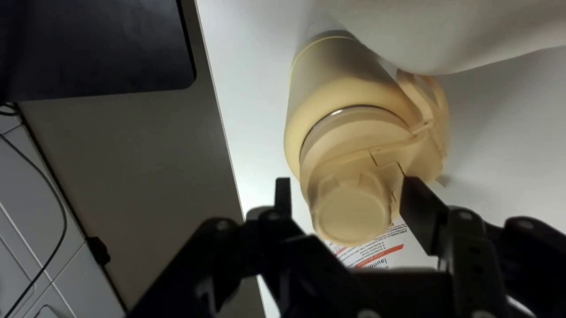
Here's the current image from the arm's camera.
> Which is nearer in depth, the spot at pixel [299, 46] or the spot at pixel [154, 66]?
the spot at pixel [299, 46]
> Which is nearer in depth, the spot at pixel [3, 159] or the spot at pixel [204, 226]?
the spot at pixel [204, 226]
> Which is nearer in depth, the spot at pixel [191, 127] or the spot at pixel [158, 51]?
the spot at pixel [158, 51]
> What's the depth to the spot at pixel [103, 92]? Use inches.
18.7 inches
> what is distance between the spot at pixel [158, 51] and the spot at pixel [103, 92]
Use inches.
4.4 inches
